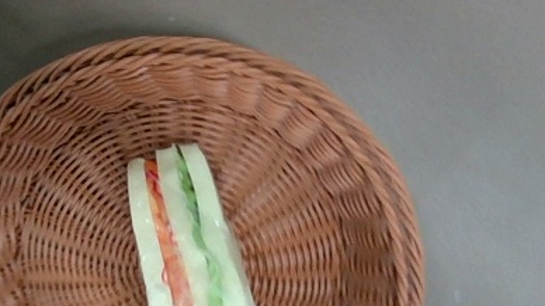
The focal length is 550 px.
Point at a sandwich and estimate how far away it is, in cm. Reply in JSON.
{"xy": [193, 282], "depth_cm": 27.6}
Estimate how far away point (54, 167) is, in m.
0.35
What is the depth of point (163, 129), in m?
0.34
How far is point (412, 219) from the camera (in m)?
0.30
